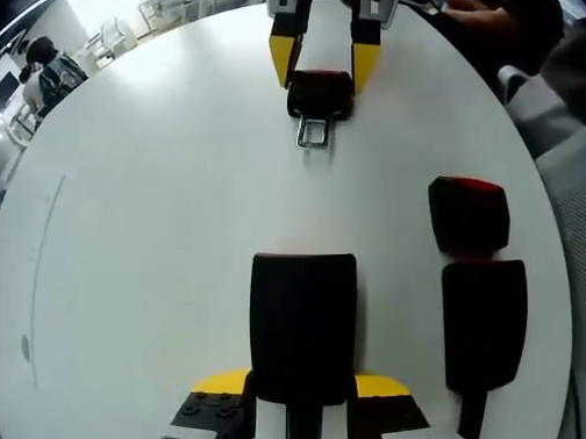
**Question:** What's the depth to the point at (271, 72) in cm?
**Answer:** 22.2 cm.

**Question:** Tell me the distance from the viewpoint to the point at (237, 287). (Unit: cm)
**Answer:** 14.0 cm.

**Question:** Out of the point at (194, 158) and the point at (194, 100), which is closer in?
**Answer:** The point at (194, 158).

**Question:** how far away is the point at (216, 142) from the point at (194, 158)
(Unit: cm)
**Answer:** 2.2 cm.

